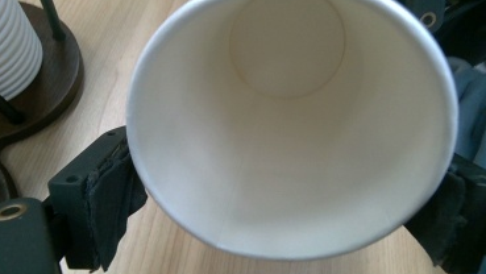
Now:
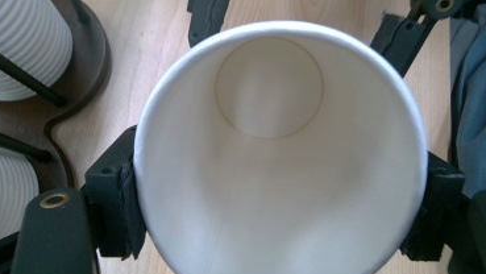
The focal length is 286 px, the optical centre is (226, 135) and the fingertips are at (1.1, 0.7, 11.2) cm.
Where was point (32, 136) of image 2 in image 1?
out of view
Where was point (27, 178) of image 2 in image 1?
out of view
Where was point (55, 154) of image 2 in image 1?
[1, 179]
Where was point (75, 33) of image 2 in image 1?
[47, 49]
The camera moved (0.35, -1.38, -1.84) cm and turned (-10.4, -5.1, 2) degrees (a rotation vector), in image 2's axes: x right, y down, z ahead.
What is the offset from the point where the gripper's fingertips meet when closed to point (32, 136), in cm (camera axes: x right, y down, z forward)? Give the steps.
In image 1: out of view, so can't triangulate
Depth: about 18.2 cm
Right of the camera: about -12.5 cm
Down from the camera: about 0.1 cm
From the fingertips = (right, down, depth) - fingertips = (-12.5, 0.1, 18.2) - (1.1, 0.7, 11.2) = (-13.6, -0.6, 7.0) cm
Between the fingers? no
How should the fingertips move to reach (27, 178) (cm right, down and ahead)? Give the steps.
In image 1: out of view, so can't triangulate
Depth: about 16.5 cm
Right of the camera = (x - centre x) * depth / focal length = (27 - 226) * 16.5 / 286 = -11.5 cm
Down from the camera = (y - centre y) * depth / focal length = (178 - 135) * 16.5 / 286 = 2.5 cm
From the fingertips = (right, down, depth) - fingertips = (-11.5, 2.5, 16.5) - (1.1, 0.7, 11.2) = (-12.6, 1.8, 5.3) cm
Between the fingers? no
